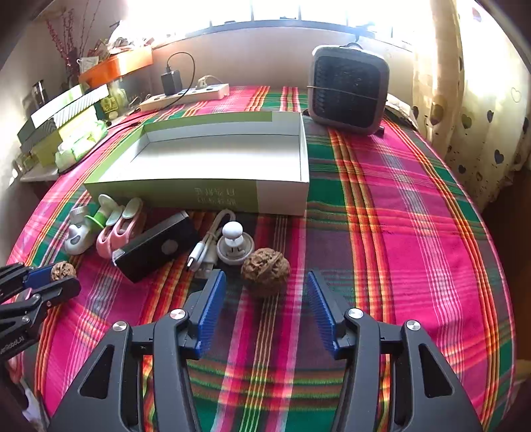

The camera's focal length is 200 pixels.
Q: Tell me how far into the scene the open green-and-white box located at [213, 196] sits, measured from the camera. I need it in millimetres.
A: 159 mm
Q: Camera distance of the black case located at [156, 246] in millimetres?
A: 128 mm
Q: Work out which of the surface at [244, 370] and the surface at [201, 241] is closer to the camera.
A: the surface at [244, 370]
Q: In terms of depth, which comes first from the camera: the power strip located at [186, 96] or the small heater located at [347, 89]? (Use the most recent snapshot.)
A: the small heater
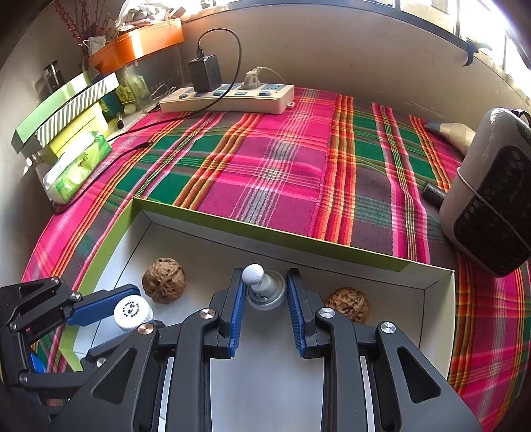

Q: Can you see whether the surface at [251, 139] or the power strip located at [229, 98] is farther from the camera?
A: the power strip located at [229, 98]
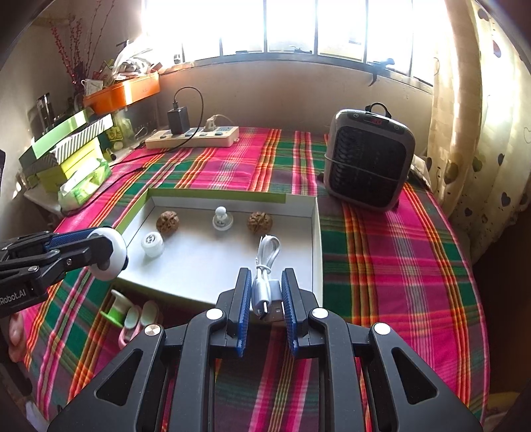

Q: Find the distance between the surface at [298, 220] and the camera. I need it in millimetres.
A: 257 mm
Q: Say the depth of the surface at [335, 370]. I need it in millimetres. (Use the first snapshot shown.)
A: 90 mm
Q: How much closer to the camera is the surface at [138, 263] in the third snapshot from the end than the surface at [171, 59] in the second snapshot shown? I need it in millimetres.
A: 241 mm
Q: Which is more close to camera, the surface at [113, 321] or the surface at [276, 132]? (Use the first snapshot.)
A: the surface at [113, 321]
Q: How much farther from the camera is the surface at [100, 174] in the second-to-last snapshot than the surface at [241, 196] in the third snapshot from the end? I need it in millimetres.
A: 75 mm
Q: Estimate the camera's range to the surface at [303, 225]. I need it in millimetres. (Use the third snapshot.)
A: 252 mm
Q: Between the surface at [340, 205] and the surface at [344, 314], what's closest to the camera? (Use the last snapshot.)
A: the surface at [344, 314]
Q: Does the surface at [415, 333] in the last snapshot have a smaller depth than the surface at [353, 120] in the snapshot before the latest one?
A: yes
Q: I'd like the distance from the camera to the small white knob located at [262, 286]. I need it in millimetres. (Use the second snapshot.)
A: 106 mm
